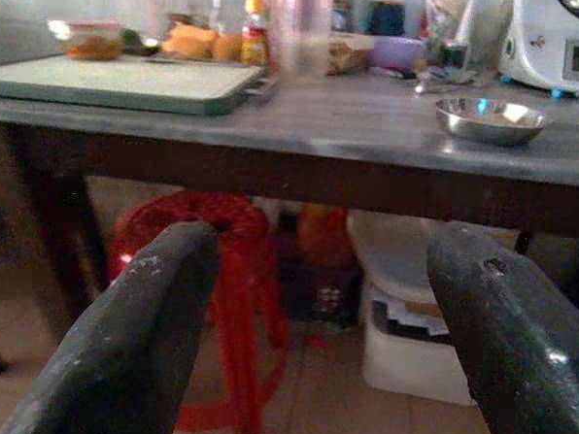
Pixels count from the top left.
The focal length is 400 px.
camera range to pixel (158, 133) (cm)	45.0
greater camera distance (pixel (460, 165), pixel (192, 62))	pixel (192, 62)
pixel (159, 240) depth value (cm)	8.4
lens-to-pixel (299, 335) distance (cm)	109.3
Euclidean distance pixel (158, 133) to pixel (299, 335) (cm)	78.9
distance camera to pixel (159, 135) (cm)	45.0
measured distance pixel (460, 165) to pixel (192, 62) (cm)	49.5
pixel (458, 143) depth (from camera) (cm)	44.9
